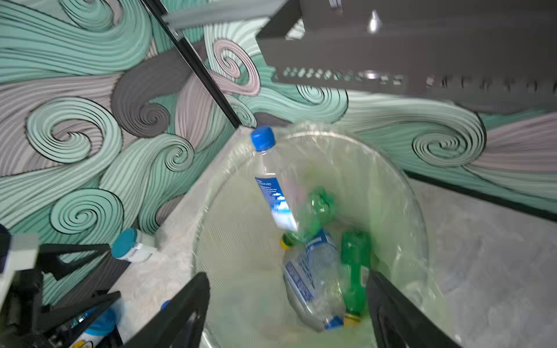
[request] How far is point (329,68) from point (439,58), in centimeters?
[reply] 10.9 centimeters
[request] Of point (428,293) and point (75,259), which has the smaller depth?
[reply] Point (428,293)
[request] what is distance of point (338,157) to the camera
In centimeters, please.
[reply] 30.1 centimeters
[request] what is distance between point (77,110) and point (242,15)
In centimeters, please.
[reply] 49.3 centimeters
